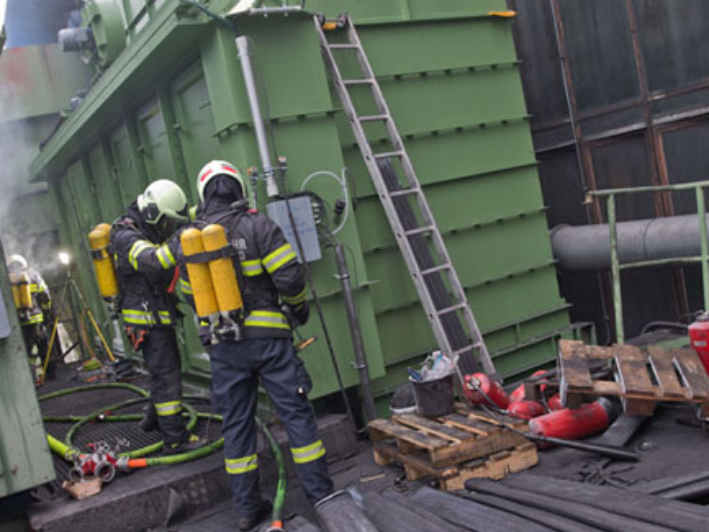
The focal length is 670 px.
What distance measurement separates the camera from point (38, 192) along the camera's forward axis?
41.0 feet

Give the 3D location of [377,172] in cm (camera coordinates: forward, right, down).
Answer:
(625, 20, -86)

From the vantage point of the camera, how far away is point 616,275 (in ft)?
19.8

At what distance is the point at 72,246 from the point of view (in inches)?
453

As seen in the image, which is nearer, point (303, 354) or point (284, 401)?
point (284, 401)

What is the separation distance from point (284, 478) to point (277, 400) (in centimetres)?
69

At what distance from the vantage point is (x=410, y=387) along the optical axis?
5624 mm

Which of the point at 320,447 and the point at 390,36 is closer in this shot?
the point at 320,447

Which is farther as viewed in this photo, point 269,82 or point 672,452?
point 269,82

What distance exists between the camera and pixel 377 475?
5.11m

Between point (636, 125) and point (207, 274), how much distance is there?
20.5 feet

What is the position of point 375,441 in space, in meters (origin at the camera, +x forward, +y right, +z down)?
(5.37, 0.17, 1.41)

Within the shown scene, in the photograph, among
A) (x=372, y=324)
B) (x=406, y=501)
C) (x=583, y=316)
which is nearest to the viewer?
(x=406, y=501)

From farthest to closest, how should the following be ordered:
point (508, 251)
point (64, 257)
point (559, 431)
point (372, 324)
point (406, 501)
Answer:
point (64, 257) → point (508, 251) → point (372, 324) → point (559, 431) → point (406, 501)

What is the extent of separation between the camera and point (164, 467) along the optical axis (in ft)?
16.6

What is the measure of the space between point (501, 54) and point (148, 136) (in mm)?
4069

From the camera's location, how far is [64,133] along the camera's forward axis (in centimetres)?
905

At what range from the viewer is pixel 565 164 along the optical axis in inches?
370

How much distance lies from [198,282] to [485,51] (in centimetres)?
474

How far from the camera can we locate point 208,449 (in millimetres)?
5152

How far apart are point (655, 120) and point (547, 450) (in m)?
4.90

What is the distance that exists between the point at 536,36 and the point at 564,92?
0.88m

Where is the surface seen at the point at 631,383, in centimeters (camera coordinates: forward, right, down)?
(496, 196, 85)
